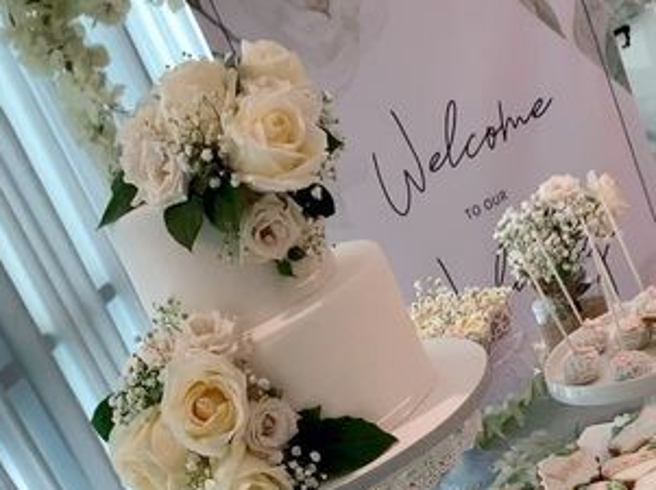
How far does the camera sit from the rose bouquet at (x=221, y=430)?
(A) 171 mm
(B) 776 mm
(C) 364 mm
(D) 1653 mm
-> D
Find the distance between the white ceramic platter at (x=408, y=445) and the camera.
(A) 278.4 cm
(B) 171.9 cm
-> B
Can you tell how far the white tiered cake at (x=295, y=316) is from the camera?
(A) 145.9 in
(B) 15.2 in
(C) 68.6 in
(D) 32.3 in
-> C
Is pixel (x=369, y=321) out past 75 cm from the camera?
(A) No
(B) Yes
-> B
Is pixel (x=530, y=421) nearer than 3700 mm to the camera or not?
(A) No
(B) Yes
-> B
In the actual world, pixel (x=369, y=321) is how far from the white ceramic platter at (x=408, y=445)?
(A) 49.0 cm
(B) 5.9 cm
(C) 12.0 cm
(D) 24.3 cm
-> C
